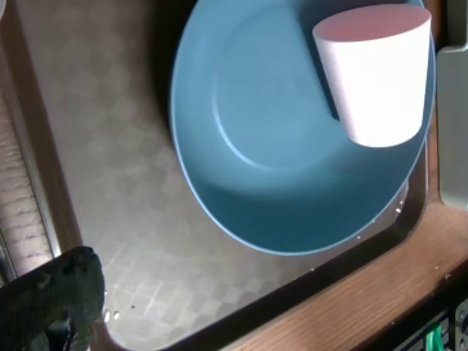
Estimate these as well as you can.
**How far away from the viewer does the blue plate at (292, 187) sit?**
Approx. 308 mm.

**Q: lateral offset of the blue plate from the end effector's fingertips.**
Left 3 mm.

